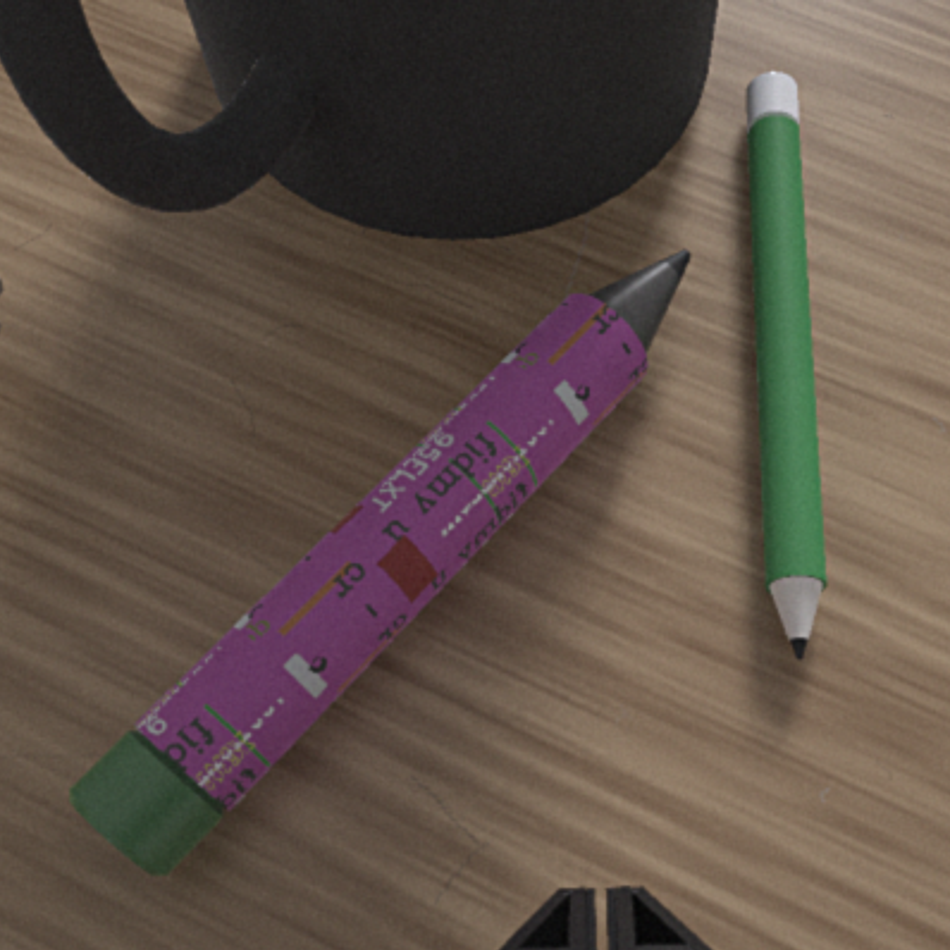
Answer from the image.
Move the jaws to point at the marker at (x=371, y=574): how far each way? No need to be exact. left 29 millimetres and up 23 millimetres
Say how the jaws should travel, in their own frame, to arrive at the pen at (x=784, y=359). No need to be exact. right 27 millimetres, up 46 millimetres and forward 74 millimetres
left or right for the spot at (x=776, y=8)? right
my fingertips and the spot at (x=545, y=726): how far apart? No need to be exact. roughly 47 millimetres
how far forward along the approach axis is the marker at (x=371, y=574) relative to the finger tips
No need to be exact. roughly 44 millimetres
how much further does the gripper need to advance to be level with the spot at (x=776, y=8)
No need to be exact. roughly 129 millimetres
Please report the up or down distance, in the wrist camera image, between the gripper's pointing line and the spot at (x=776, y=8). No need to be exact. up 100 millimetres
